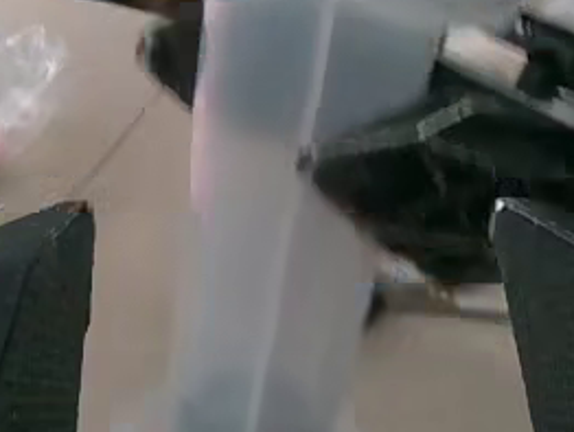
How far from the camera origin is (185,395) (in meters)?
0.176

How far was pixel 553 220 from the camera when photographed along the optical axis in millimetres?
95

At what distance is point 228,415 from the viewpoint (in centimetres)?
17.2

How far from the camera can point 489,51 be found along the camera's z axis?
0.186m

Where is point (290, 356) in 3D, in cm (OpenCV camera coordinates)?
(0.0, 2.6, 16.3)

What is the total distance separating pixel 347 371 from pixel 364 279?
0.029m

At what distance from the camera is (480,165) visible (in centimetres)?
13.6

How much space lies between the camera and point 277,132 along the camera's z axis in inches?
5.26

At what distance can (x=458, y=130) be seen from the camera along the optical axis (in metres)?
0.134

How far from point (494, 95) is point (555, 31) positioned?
0.055 metres

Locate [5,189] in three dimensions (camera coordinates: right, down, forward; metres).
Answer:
(-0.149, -0.014, 0.448)

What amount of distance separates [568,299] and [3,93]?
44.0 cm

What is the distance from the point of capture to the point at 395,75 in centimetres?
12.9

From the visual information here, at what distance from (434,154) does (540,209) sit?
1.09 inches

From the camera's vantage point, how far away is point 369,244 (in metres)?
0.151

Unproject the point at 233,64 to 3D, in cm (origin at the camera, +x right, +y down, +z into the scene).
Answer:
(-0.8, -2.3, 13.0)

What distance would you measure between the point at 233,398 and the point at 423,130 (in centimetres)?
7.0
